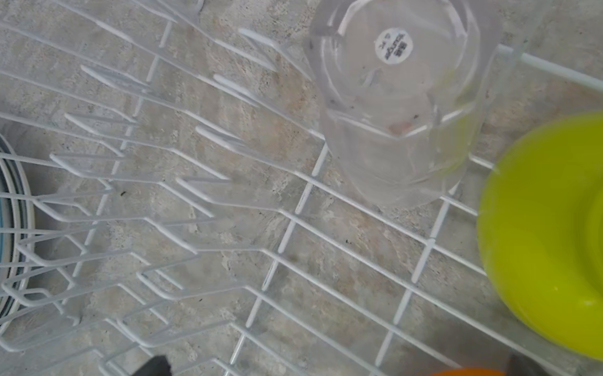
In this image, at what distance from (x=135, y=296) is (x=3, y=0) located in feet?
1.007

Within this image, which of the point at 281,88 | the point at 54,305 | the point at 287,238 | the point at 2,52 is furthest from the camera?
the point at 2,52

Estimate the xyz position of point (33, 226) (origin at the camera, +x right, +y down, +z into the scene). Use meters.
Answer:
(-0.213, 0.028, 0.312)

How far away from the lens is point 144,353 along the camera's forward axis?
295 millimetres

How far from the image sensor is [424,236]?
217 mm

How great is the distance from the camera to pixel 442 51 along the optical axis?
0.369ft

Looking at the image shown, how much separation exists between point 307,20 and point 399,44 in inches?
6.00

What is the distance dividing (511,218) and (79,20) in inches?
14.79

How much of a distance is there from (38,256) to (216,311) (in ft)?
0.603

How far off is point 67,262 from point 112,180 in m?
0.076

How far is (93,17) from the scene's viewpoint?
1.070 feet

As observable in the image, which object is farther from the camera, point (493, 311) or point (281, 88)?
point (281, 88)

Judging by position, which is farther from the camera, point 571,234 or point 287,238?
point 287,238

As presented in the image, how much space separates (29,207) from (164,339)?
151 mm

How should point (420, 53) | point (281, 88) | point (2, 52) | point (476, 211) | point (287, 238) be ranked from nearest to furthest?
point (420, 53) → point (476, 211) → point (287, 238) → point (281, 88) → point (2, 52)

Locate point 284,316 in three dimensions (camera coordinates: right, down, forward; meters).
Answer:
(-0.010, 0.083, 0.252)

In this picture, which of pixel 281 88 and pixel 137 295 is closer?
pixel 281 88

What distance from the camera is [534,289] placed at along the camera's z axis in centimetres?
14.2

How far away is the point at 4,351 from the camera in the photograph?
35.4 cm

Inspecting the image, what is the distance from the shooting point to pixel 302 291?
0.810ft

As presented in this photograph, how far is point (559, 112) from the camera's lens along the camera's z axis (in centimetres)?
19.0

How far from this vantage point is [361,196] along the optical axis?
0.762ft

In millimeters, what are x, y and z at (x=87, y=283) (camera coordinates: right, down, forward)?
(-176, 74, 319)
